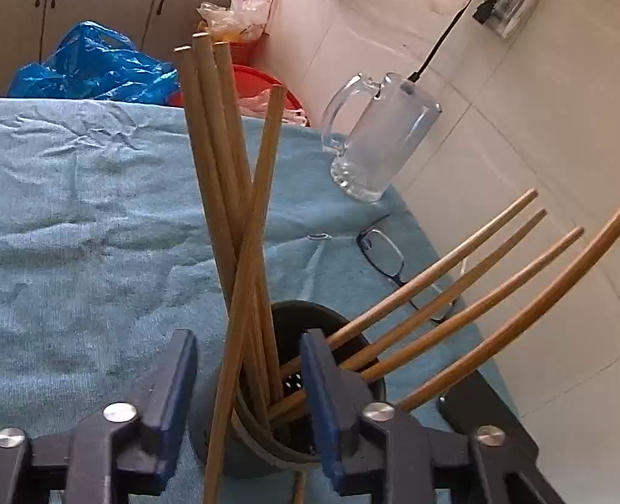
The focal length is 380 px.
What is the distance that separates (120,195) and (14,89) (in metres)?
0.444

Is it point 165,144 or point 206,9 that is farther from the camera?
point 206,9

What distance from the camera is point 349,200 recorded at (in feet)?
1.506

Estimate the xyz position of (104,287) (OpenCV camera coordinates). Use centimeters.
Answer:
(-14.6, 2.6, 24.0)

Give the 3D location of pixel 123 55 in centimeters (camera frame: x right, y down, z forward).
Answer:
(-34.3, -37.9, 58.2)

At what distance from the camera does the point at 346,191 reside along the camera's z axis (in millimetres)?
472

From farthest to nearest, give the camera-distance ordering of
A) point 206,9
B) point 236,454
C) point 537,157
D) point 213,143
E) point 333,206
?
point 206,9, point 537,157, point 333,206, point 236,454, point 213,143

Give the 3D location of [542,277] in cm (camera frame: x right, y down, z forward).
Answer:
(34.1, 3.8, 47.3)

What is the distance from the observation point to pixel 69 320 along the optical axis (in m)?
0.211

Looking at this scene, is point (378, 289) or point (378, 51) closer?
point (378, 289)

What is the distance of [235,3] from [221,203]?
106.5 centimetres

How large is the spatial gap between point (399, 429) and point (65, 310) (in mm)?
230

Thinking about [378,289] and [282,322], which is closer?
[282,322]

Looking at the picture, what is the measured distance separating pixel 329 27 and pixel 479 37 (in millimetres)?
425

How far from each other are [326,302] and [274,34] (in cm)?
96.7

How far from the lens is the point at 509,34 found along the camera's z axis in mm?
462

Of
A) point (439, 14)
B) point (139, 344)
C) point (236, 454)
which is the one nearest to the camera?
point (236, 454)

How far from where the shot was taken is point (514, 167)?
50.2cm

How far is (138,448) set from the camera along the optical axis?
6.5 cm

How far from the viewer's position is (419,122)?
40.3cm

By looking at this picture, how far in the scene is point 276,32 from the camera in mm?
991

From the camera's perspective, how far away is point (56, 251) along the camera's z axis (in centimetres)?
23.3

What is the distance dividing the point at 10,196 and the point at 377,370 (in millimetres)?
303
